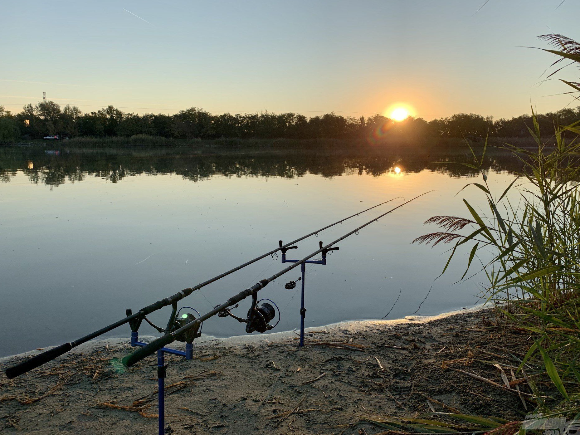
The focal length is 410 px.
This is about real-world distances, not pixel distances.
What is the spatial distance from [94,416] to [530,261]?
11.2 feet

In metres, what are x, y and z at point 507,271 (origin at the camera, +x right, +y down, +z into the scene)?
(1.28, 0.32, 2.42)

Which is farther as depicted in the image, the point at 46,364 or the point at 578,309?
the point at 46,364

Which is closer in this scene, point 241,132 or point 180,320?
point 180,320

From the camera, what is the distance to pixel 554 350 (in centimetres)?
295

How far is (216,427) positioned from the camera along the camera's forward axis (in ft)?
8.89

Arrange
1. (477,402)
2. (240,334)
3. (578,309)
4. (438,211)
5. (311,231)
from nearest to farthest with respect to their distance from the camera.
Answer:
1. (578,309)
2. (477,402)
3. (240,334)
4. (311,231)
5. (438,211)

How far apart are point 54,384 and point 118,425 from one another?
88 cm

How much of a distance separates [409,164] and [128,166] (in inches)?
773

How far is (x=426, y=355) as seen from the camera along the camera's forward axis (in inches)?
140

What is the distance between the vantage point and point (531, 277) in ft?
6.71

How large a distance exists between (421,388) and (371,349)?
85 centimetres

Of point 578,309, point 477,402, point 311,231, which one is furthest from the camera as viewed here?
point 311,231

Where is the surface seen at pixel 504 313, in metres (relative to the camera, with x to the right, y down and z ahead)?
(1.32, 0.59, 2.53)

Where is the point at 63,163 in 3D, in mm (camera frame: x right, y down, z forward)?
(-14548, -3438, 26462)

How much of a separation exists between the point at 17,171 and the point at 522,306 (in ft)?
79.8

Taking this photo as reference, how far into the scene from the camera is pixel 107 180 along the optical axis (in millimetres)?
17828

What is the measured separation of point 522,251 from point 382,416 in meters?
1.70

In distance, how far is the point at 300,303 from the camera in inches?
208

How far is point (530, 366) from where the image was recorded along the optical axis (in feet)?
9.48

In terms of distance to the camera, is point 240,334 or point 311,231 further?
point 311,231

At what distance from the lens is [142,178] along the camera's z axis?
1895cm

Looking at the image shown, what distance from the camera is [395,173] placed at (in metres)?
22.8
